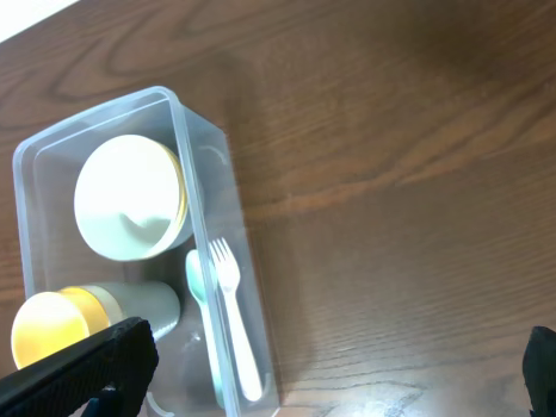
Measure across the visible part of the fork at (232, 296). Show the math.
True span: about 16.2 cm
Endpoints: (219, 238), (256, 399)
Apparent span = sqrt((256 - 219)^2 + (399 - 238)^2) = 165 px
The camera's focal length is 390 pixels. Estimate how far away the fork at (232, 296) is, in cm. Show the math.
Distance from the camera = focal length * true span / apparent span = 390 * 16.2 / 165 = 38.3 cm
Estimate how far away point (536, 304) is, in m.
0.316
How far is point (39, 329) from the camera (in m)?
0.301
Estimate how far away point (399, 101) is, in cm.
36.0
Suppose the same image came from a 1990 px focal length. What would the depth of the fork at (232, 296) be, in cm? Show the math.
Distance from the camera = focal length * true span / apparent span = 1990 * 16.2 / 165 = 195.4 cm
